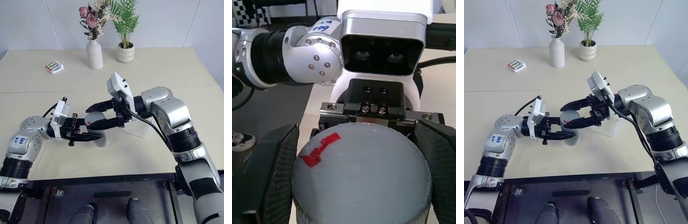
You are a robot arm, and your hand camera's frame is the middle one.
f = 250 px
<question>Of pixel column 249, row 162 and pixel column 392, row 109, which sits deeper in the scene? Use a full sentence.</question>
<answer>Out of pixel column 249, row 162 and pixel column 392, row 109, the one further from the camera is pixel column 392, row 109.</answer>
<question>Please determine how far apart the lid at column 361, row 178 and pixel column 392, row 109 are. Use a full sentence.</question>
<answer>As the crow flies, the lid at column 361, row 178 to pixel column 392, row 109 is 0.066m.</answer>
<question>Can you see whether pixel column 353, row 108 or the lid at column 361, row 178 is farther from the camera? Use a full sentence.</question>
<answer>Comparing how far pixel column 353, row 108 and the lid at column 361, row 178 are from the camera, the farther is pixel column 353, row 108.</answer>
<question>Pixel column 297, row 38 or pixel column 381, row 171: which one is farther away from the camera? Use a full sentence.</question>
<answer>Between pixel column 297, row 38 and pixel column 381, row 171, the greater distance from the camera belongs to pixel column 297, row 38.</answer>
<question>Is it more than 0.14m from the camera to pixel column 243, row 36?</question>
<answer>Yes</answer>
<question>Is it more than 0.04m from the camera to pixel column 267, row 172?</question>
<answer>Yes</answer>
<question>What's the spatial distance between pixel column 381, row 171 and pixel column 297, row 38? Use a full sentence.</question>
<answer>The straight-line distance between pixel column 381, row 171 and pixel column 297, row 38 is 0.195m.</answer>
